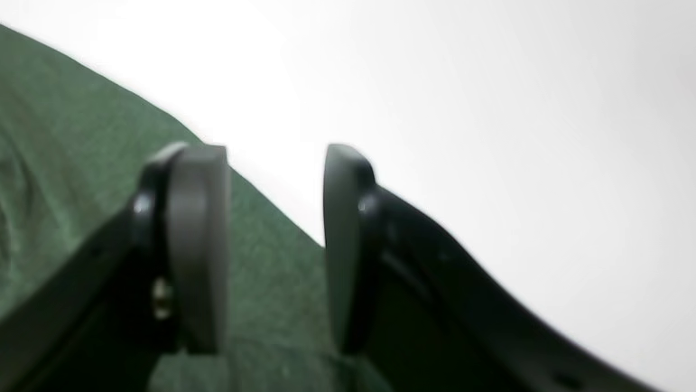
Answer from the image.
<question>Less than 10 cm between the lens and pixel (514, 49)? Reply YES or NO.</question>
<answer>NO.</answer>
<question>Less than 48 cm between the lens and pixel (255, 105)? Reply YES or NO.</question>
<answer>YES.</answer>
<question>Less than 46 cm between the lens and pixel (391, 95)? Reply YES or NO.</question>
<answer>YES.</answer>
